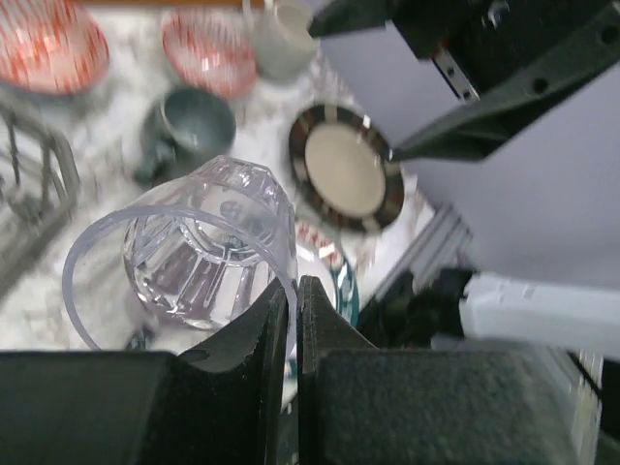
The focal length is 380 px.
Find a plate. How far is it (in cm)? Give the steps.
Pixel: (345, 176)
Edges: (311, 108), (378, 231)
Size in the image = √((378 − 311)² + (231 − 108)²) = 140 px
Physical size ≈ 21.6 cm
Distance = focal length × physical size / size in the image = 380 × 21.6 / 140 = 58.6 cm
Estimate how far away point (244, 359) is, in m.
0.07
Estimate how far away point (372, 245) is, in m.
0.60
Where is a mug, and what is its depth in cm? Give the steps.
Pixel: (190, 126)
Edges: (142, 153), (227, 104)
Size in the image = √((227 − 142)² + (153 − 104)²) = 98 px
Physical size ≈ 10.4 cm
Distance = focal length × physical size / size in the image = 380 × 10.4 / 98 = 40.3 cm
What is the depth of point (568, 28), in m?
0.19
